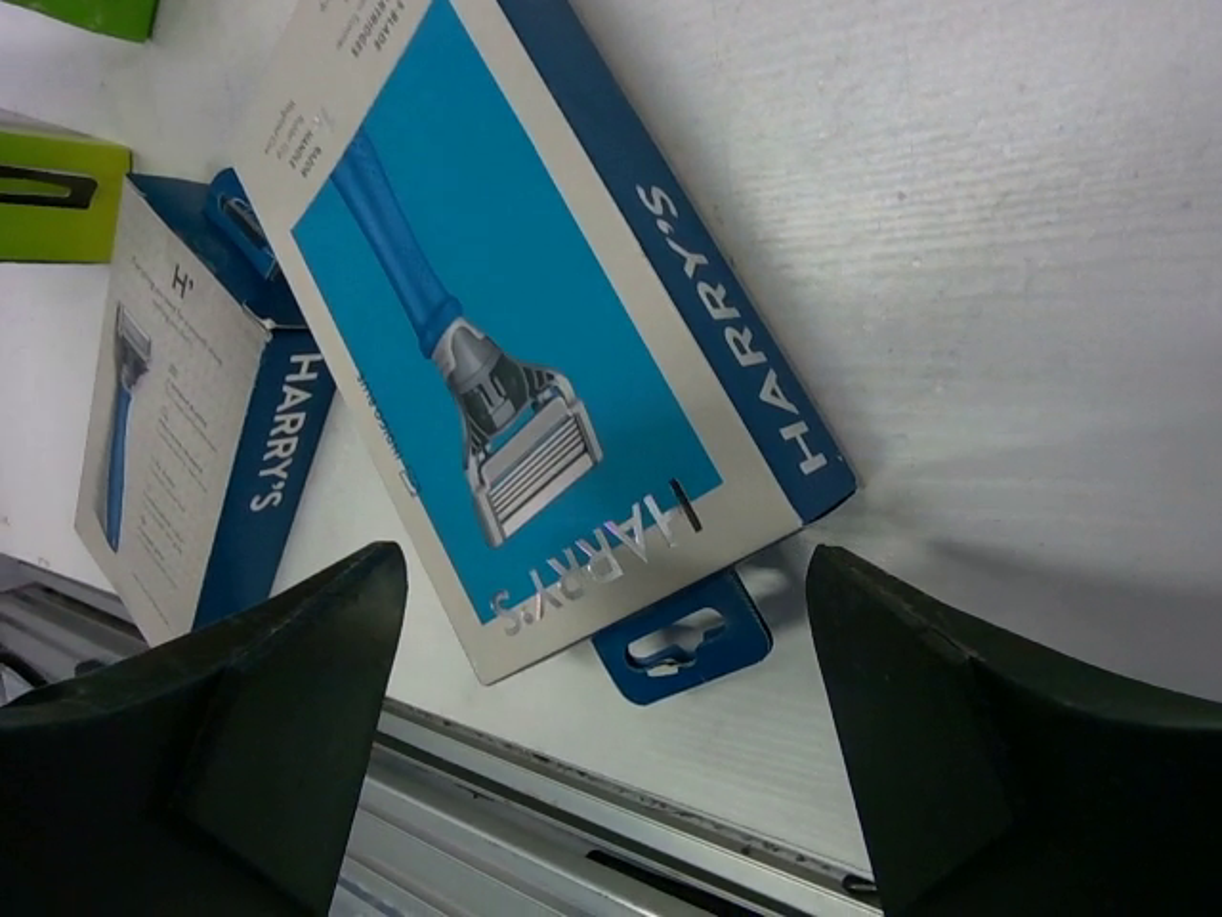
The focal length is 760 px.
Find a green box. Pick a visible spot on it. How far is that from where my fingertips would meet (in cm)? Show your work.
Where the fingertips would meet: pixel (592, 550), depth ≈ 14.9 cm
Green box: pixel (62, 176), depth ≈ 32.5 cm
Ahead = object depth − fingertip depth = 32.5 − 14.9 = 17.6 cm
Right of the fingertips ≈ -23.6 cm
Down from the fingertips ≈ -14.1 cm
Total distance = √(ahead² + right² + down²) = √(17.6² + (-23.6)² + (-14.1)²) = 32.6 cm
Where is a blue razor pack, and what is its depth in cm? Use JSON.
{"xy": [592, 428], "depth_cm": 16.9}
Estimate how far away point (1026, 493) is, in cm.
15.2
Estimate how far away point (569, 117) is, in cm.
16.0
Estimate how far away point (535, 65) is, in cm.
16.1
